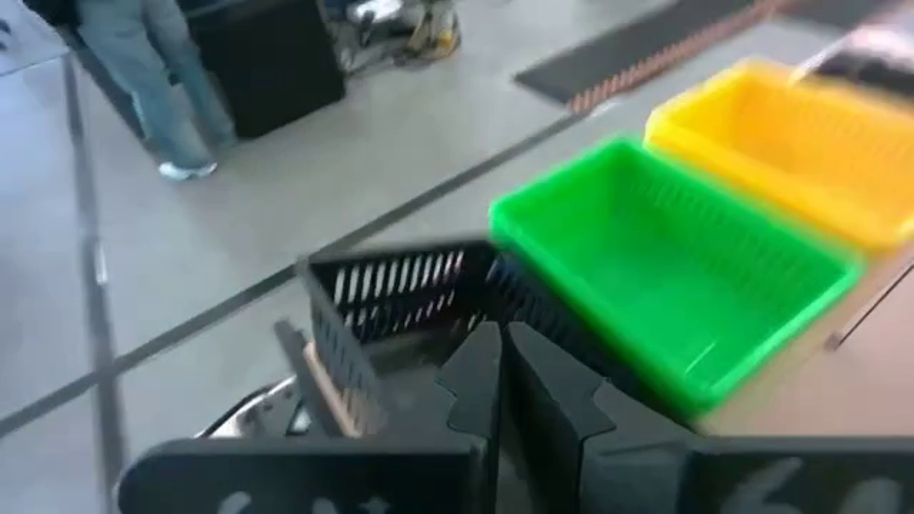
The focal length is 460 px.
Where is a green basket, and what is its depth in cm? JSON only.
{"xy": [696, 280], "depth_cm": 30.3}
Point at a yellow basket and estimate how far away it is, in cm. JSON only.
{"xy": [807, 143], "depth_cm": 32.5}
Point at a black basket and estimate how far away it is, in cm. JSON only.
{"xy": [433, 287], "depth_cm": 28.9}
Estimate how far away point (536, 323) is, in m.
0.258
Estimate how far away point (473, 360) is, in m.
0.082
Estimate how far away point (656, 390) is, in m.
0.213
